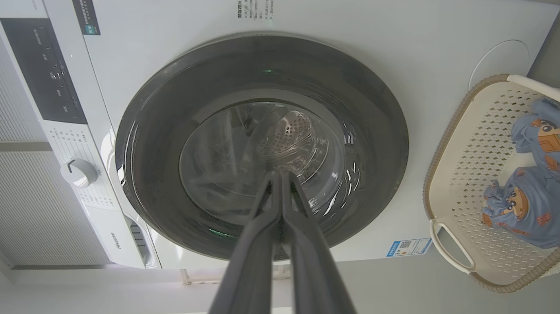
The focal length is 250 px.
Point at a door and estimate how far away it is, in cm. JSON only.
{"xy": [151, 122], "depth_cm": 35.1}
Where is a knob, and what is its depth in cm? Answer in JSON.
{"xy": [80, 172], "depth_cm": 43.2}
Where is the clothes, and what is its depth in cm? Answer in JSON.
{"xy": [543, 173], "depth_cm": 36.8}
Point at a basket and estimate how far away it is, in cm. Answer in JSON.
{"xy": [460, 158], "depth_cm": 46.8}
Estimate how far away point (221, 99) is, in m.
0.363
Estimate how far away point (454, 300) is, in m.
0.599
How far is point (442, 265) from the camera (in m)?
0.645
